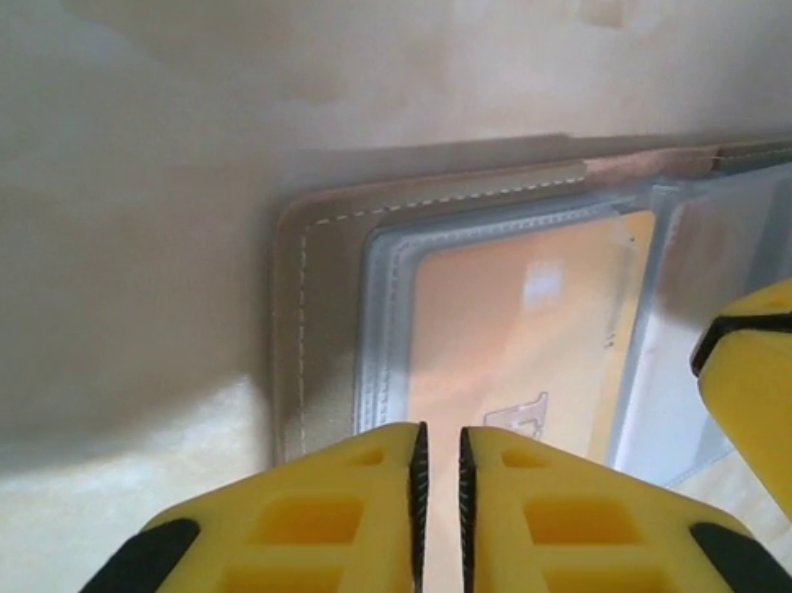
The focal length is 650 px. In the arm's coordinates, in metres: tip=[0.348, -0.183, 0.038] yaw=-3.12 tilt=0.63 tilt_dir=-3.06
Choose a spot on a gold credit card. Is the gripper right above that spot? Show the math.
Gold credit card: at (525, 332)
Where the gripper would land: (380, 389)
Gap right in the image ≈ 0.032 m
Gap up in the image ≈ 0.000 m
Image right, in the arm's axes = (cos(yaw), sin(yaw)) = (cos(-3.12), sin(-3.12)) = (-1.000, -0.022)
Image up, in the arm's axes = (-sin(yaw), cos(yaw)) = (0.022, -1.000)
Move = gap right × image right + gap up × image up = 0.032 × (-1.000, -0.022) + 0.000 × (0.022, -1.000) = (-0.032, -0.001) m
New position = tip + move = (0.348, -0.183) + (-0.032, -0.001) = (0.316, -0.184) m
Length of the move = √((-0.032)² + (-0.001)²) = 0.032 m
Lined up (within 0.02 m)? 0.032 ≥ 0.02, so no
